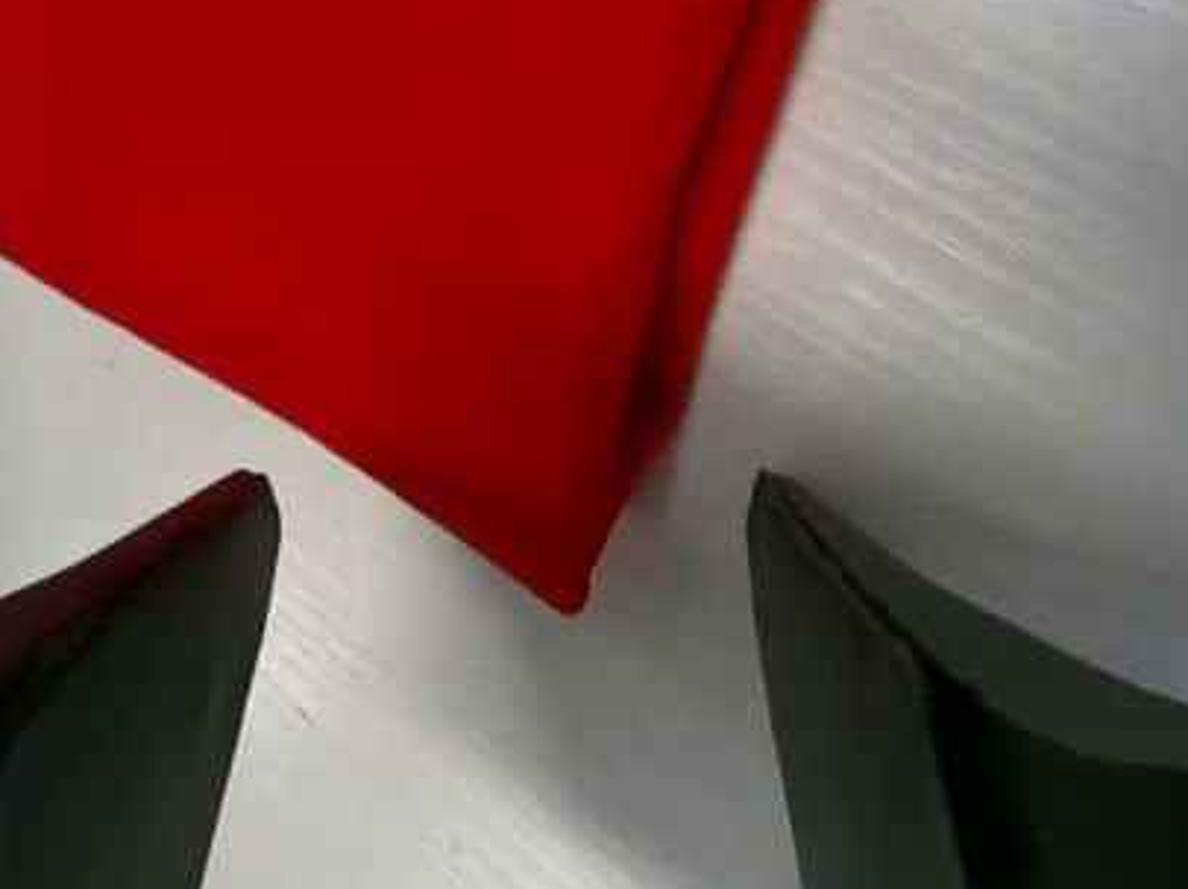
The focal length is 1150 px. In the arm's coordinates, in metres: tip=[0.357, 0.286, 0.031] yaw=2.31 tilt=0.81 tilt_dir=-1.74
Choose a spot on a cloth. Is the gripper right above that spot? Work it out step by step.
Cloth: at (335, 10)
Where the gripper would land: (558, 475)
Error right in the picture: about -0.035 m
Error up in the picture: about 0.061 m
Picture right, in the arm's axes = (cos(yaw), sin(yaw)) = (cos(2.31), sin(2.31)) = (-0.674, 0.739)
Picture up, in the arm's axes = (-sin(yaw), cos(yaw)) = (-0.739, -0.674)
Move = error right * picture right + error up * picture up = -0.035 * (-0.674, 0.739) + 0.061 * (-0.739, -0.674) = (-0.021, -0.067) m
Target = tip + move = (0.357, 0.286) + (-0.021, -0.067) = (0.336, 0.219) m
Length of the move = sqrt((-0.021)^2 + (-0.067)^2) = 0.070 m
Lined up (within 0.02 m)? 0.070 >= 0.02, so no
